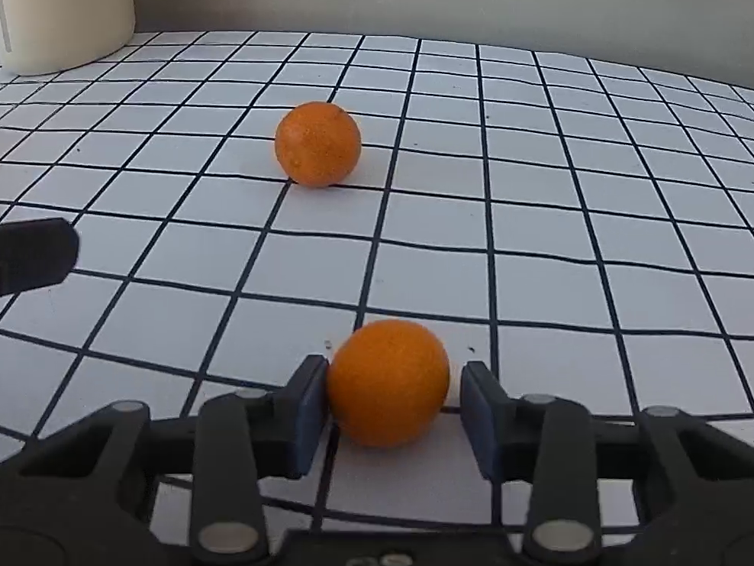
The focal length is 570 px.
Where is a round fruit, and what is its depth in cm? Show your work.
Location: (388, 377)
Endpoints: (388, 320), (388, 447)
Apparent size = 447 − 320 = 127 px
Physical size ≈ 3.1 cm
Distance from the camera = focal length × physical size / apparent size = 570 × 3.1 / 127 = 13.9 cm
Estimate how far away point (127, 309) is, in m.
0.195
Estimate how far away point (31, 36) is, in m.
0.363
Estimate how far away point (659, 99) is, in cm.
39.2
